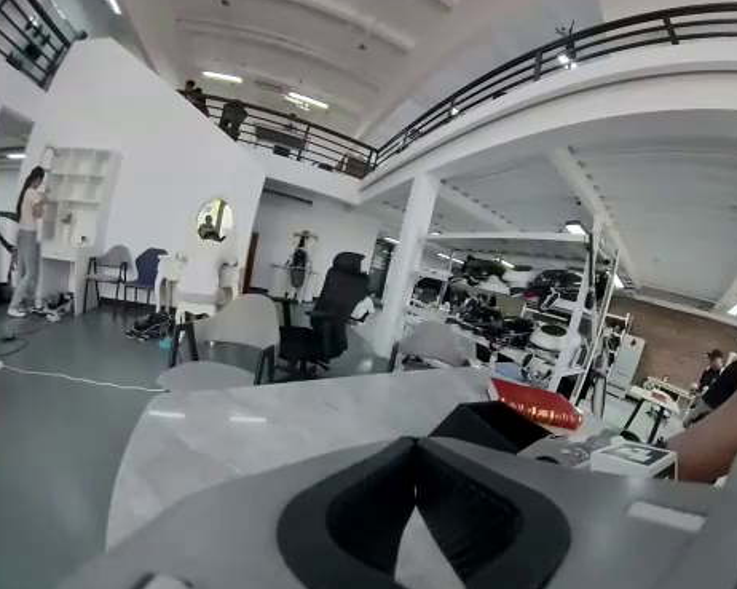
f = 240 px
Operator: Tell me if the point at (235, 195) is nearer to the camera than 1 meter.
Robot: Nope
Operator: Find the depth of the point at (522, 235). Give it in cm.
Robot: 153.5 centimeters
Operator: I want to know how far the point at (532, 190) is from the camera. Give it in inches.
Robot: 104.3 inches
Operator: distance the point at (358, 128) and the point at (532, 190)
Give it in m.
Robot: 6.338 meters
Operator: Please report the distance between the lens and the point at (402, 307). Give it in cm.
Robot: 295.8 centimeters
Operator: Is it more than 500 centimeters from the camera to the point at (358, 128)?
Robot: Yep
